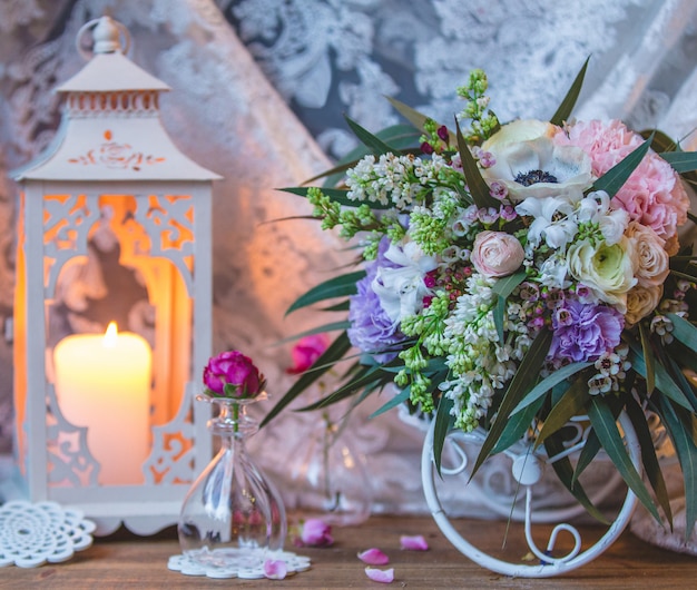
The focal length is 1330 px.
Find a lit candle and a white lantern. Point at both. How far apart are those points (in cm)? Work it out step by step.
Lit candle: pixel (108, 399), depth ≈ 95.3 cm
White lantern: pixel (99, 369), depth ≈ 95.0 cm
Gap across the image ≈ 2.2 cm
Depth gap = 95.3 − 95.0 = 0.3 cm
Total distance = √(gap across the image² + depth gap²) = √(2.2² + 0.3²) = 2.2 cm
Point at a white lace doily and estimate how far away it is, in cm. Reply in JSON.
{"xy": [239, 564], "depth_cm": 86.1}
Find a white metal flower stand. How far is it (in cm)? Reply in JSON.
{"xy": [530, 515], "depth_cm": 85.5}
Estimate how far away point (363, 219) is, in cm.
82.3
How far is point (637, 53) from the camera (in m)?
0.99
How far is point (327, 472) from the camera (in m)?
0.99
